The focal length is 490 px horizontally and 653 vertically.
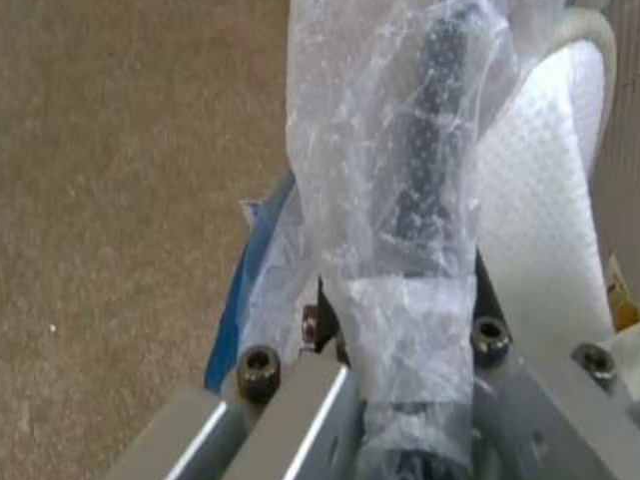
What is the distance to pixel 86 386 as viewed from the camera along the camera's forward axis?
1.342 feet

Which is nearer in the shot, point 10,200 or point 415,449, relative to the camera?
point 415,449

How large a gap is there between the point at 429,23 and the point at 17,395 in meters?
0.421

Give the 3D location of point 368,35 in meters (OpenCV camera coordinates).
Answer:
(0.010, -0.030, 0.095)

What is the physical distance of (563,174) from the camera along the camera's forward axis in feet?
0.493

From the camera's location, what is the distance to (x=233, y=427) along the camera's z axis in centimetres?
8.7

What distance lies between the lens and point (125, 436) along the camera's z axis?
0.398 m

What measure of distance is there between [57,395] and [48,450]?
0.032m

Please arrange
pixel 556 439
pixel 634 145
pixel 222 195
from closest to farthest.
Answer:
pixel 556 439 < pixel 634 145 < pixel 222 195

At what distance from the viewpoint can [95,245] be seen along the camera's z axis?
1.511ft

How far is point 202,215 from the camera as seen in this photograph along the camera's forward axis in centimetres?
49.0

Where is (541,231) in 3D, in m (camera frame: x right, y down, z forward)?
(0.072, -0.002, 0.156)

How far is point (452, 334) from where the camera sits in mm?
90

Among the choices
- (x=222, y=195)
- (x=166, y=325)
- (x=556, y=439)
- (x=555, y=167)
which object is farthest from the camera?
(x=222, y=195)

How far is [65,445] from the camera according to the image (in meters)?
0.390

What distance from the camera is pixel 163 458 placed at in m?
0.076

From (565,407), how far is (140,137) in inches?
19.91

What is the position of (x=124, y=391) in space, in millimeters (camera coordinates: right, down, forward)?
(-159, 92, 412)

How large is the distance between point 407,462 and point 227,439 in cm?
3.3

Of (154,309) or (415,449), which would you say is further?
(154,309)

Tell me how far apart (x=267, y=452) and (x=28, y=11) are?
2.040ft

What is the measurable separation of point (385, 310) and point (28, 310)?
425 mm

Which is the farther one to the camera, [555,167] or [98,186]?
[98,186]
